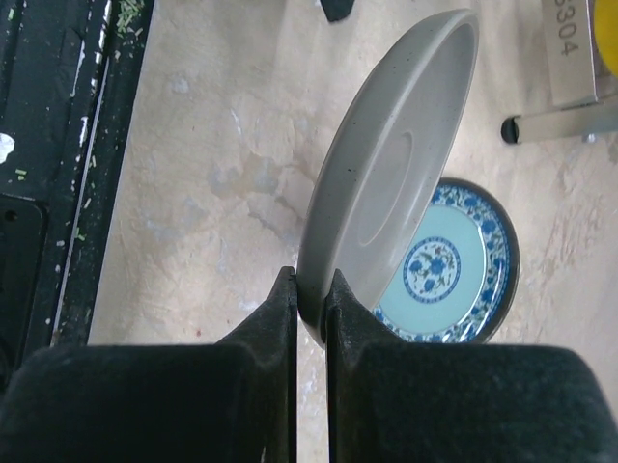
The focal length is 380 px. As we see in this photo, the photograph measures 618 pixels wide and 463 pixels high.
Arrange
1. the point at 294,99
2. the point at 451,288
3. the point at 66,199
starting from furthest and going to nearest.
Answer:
the point at 451,288, the point at 294,99, the point at 66,199

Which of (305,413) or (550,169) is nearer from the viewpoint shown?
(305,413)

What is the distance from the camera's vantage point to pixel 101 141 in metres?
0.23

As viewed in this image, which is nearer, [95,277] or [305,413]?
[95,277]

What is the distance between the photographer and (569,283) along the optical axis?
1.185 feet

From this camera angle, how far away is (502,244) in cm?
31.3

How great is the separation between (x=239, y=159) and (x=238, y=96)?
0.04 metres

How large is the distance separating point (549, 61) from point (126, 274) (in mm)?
316

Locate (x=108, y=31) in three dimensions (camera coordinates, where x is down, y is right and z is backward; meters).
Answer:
(-0.119, -0.120, -0.217)

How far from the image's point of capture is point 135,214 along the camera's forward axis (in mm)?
235

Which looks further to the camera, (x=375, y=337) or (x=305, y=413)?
(x=305, y=413)

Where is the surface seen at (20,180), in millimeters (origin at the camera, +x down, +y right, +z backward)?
(-31, -166, -210)

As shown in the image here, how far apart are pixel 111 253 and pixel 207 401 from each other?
22.6cm

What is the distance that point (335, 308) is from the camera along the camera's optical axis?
10.5cm

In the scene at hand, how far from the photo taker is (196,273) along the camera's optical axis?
25.1cm

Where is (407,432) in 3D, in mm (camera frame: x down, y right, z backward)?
(18, 8, -34)

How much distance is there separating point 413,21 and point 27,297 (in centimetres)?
31.4

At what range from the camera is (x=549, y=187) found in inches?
13.30

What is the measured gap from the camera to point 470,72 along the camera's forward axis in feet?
0.58

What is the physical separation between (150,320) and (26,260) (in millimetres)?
77

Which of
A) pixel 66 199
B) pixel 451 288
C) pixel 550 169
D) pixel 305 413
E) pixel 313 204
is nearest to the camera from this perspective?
pixel 313 204

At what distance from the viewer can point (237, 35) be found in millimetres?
240

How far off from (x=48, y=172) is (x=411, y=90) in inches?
8.23
